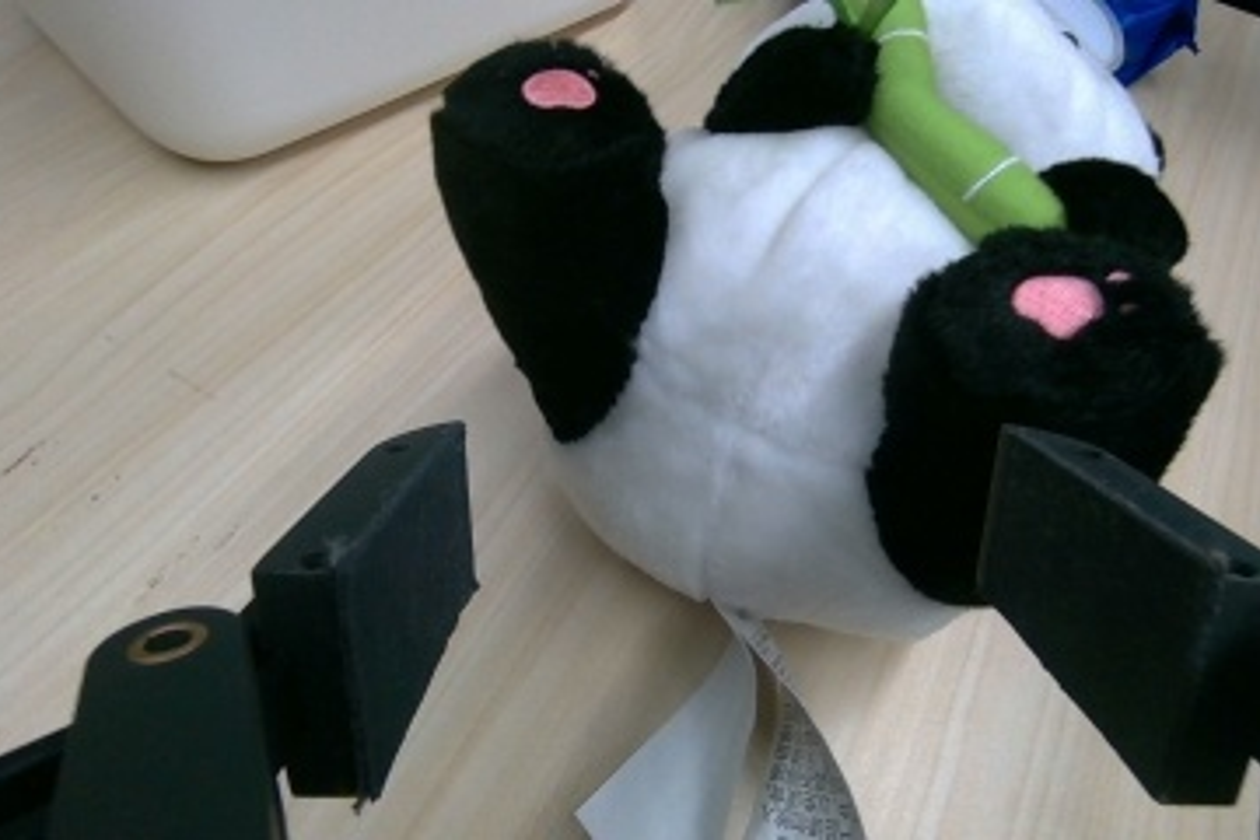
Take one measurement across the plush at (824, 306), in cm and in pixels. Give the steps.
Real span ≈ 14.4 cm
Edges: (532, 396), (1168, 202)
Span in the image = √((1168 - 532)² + (396 - 202)²) = 665 px
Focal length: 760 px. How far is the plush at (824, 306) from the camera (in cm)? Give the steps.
Depth = focal length · real span / span in the image = 760 · 14.4 / 665 = 16.5 cm
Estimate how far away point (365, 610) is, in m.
0.071
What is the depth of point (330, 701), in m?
0.069
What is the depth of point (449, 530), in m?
0.094
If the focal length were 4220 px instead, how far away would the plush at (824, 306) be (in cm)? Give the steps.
Depth = focal length · real span / span in the image = 4220 · 14.4 / 665 = 91.4 cm
